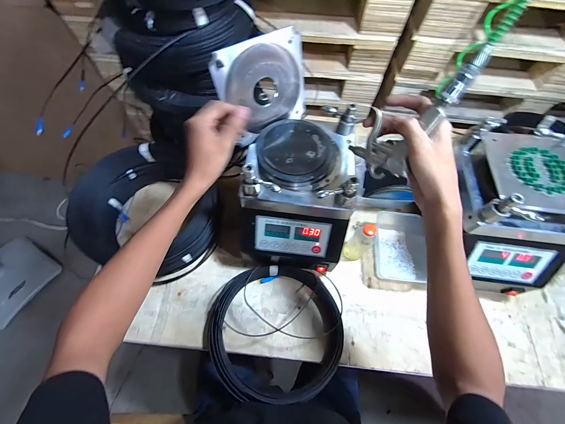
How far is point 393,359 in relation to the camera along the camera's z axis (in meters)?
0.569

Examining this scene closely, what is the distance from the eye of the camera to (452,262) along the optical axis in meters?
0.311

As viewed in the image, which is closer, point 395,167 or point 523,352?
point 395,167

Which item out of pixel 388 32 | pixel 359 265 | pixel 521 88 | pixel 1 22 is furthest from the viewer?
pixel 1 22

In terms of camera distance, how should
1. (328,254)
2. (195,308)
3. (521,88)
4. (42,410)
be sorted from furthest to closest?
(521,88)
(195,308)
(328,254)
(42,410)

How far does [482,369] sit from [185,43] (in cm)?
71.1

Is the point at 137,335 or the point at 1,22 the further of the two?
the point at 1,22

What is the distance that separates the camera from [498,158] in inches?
19.09

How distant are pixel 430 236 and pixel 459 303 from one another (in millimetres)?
87

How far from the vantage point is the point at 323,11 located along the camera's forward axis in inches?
31.55

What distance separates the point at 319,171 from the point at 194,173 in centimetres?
22.6

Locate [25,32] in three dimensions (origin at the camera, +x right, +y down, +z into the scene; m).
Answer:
(-1.279, -0.895, 1.266)

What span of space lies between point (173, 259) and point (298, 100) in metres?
0.433

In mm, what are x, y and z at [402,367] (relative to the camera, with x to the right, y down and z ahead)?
(265, 342, 562)

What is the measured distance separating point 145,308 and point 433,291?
1.925ft

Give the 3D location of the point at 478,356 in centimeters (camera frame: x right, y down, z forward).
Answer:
(23.5, 17.4, 30.7)

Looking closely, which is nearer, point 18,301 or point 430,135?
point 430,135

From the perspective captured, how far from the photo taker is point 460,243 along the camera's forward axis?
1.016ft

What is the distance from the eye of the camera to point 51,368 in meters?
0.281

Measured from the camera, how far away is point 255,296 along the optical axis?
619 mm

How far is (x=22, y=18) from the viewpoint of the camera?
3.962 ft

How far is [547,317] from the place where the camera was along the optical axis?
62.2 centimetres

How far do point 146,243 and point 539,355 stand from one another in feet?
2.820
